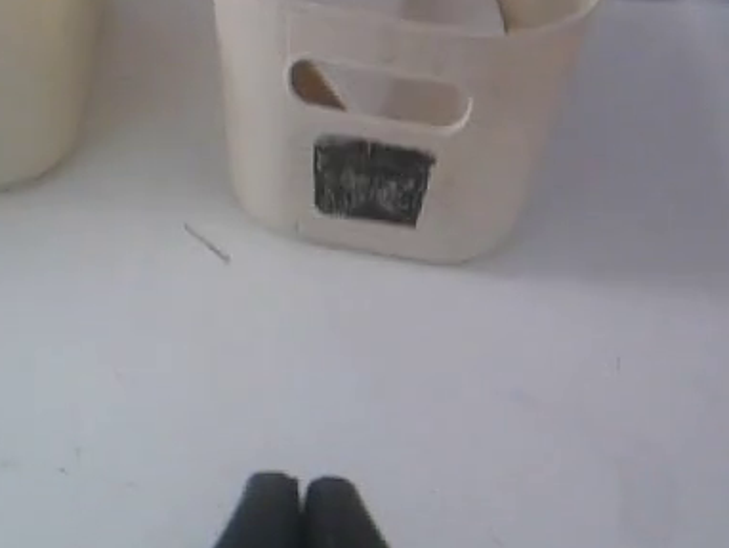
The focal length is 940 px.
1. Give the depth of the point at x=123, y=497 relative to the camera.
A) 23.7 cm B) 66.8 cm C) 14.1 cm D) 39.8 cm
D
2. Which one's further back, the point at x=592, y=191 or the point at x=21, y=547?
A) the point at x=592, y=191 B) the point at x=21, y=547
A
3. the depth at the point at x=39, y=111?
A) 14.0 cm B) 25.8 cm C) 7.6 cm D) 47.5 cm
D
